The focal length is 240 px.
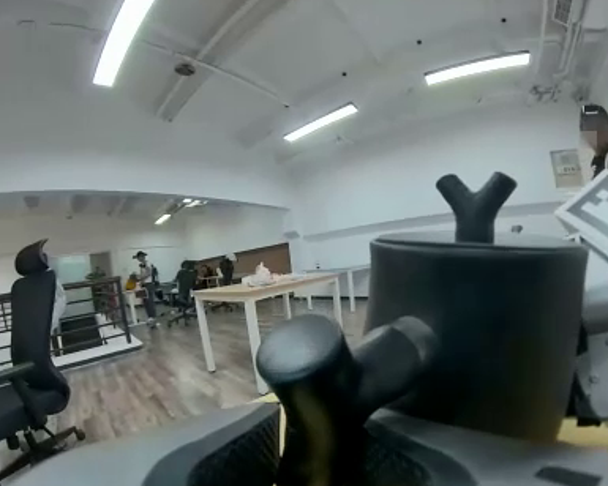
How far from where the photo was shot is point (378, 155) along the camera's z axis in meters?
4.28

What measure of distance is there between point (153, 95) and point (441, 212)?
4.76 metres

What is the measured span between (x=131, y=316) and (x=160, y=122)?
11.832 ft

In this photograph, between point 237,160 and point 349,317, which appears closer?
point 349,317

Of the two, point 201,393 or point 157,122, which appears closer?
point 201,393

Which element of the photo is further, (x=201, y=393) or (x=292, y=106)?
(x=292, y=106)

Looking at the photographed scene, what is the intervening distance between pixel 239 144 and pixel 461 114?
3.94 meters

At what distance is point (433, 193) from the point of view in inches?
146.48

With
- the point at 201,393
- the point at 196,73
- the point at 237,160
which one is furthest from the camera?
the point at 237,160

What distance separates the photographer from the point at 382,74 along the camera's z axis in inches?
118.61

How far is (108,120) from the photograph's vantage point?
8.939ft

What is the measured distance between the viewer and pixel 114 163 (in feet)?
9.19

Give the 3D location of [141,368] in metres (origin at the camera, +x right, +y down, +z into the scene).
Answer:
(-1.678, 1.222, 1.937)

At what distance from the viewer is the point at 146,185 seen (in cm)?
312.1

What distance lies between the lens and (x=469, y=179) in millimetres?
3359

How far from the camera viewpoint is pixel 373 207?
4377 millimetres

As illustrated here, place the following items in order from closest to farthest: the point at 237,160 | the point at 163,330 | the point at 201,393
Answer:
the point at 201,393 < the point at 163,330 < the point at 237,160

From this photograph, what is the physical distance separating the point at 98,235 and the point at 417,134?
262.19 inches

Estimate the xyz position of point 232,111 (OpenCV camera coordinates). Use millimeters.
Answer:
(-1142, -2178, 3680)

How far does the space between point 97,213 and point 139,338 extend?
3.23 metres

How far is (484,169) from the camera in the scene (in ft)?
10.54

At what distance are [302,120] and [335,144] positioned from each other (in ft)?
3.07

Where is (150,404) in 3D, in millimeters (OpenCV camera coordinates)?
(-1111, 1113, 1282)
